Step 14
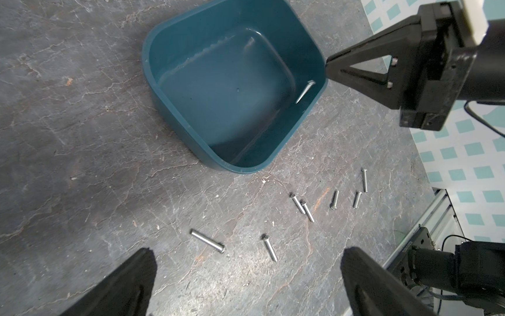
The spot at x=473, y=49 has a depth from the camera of 5.3 inches.
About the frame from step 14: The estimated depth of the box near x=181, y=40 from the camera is 8.2 inches.
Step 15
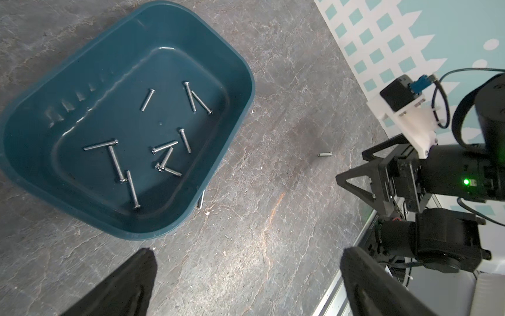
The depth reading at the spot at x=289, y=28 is 17.7 inches.
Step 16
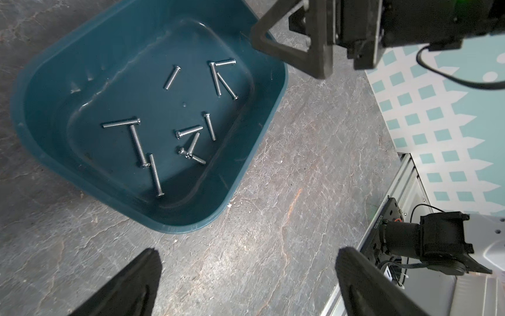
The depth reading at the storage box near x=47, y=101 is 5.3 inches.
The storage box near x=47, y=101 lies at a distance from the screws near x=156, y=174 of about 3.8 inches.
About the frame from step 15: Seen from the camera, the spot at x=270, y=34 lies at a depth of 16.1 inches.
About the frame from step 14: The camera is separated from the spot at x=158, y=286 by 7.4 inches.
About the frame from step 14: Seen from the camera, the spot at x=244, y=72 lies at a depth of 11.4 inches.
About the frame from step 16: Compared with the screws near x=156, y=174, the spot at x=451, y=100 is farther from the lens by 12.2 inches.
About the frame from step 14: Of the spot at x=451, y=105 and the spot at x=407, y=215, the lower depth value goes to the spot at x=451, y=105.
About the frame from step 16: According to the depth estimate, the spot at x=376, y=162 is 19.6 inches from the camera.
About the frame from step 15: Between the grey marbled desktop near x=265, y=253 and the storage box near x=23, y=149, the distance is 11.4 inches.
